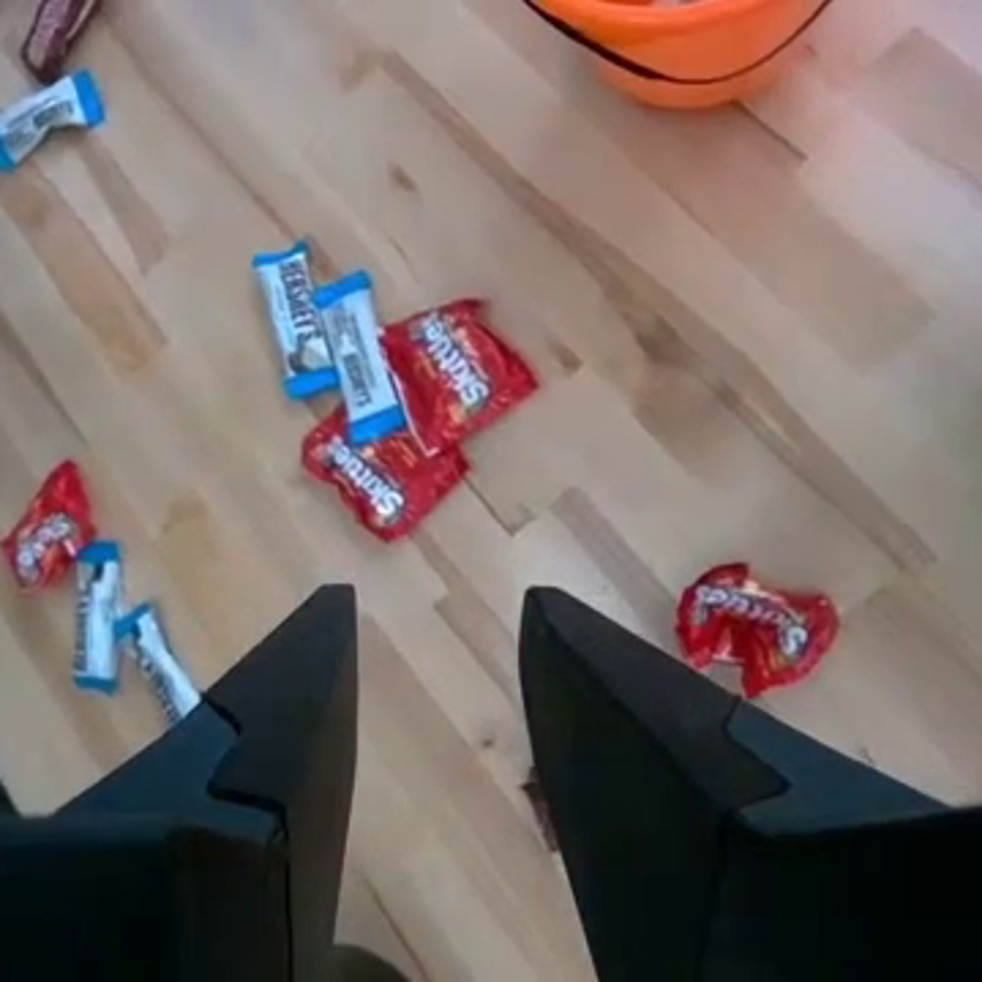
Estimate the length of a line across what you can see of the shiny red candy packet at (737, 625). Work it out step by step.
True size ≈ 6.4 cm
Opposite edges: (679, 602), (818, 659)
Size in pixels = sqrt((818 - 679)^2 + (659 - 602)^2) = 150 px
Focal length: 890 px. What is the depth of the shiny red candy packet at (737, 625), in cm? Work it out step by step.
Distance = focal length * true size / size in pixels = 890 * 6.4 / 150 = 38.0 cm
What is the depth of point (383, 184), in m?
0.52
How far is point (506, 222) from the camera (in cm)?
48.6
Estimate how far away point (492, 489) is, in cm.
47.4
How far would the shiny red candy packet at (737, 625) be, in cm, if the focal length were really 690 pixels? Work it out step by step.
Distance = focal length * true size / size in pixels = 690 * 6.4 / 150 = 29.4 cm
